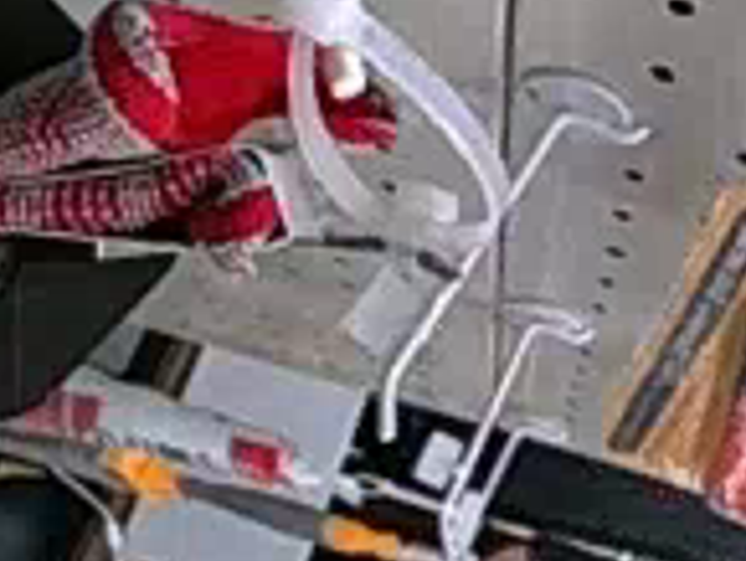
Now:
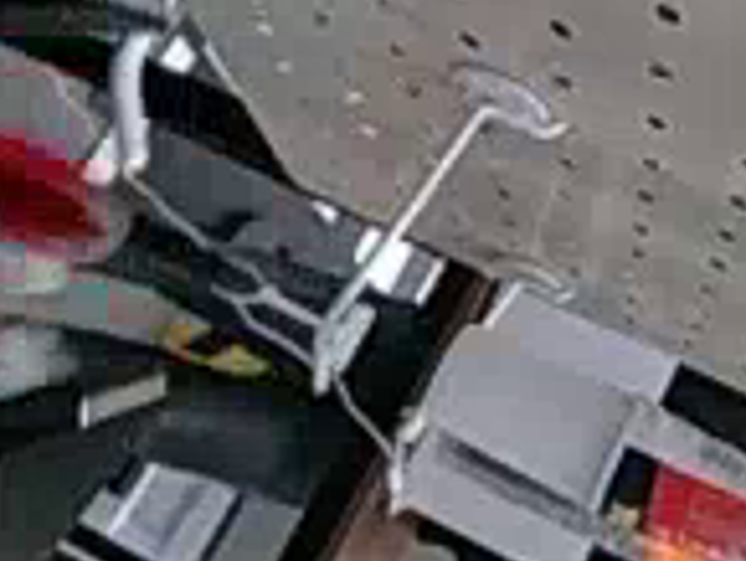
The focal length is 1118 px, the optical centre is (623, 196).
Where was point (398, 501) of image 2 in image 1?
[123, 558]
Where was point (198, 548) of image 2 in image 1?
out of view
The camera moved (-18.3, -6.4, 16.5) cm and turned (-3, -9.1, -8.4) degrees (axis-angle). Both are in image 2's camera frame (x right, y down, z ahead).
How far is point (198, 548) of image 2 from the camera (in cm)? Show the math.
Same point in image 1: out of view, so can't triangulate
Depth ≈ 236.5 cm
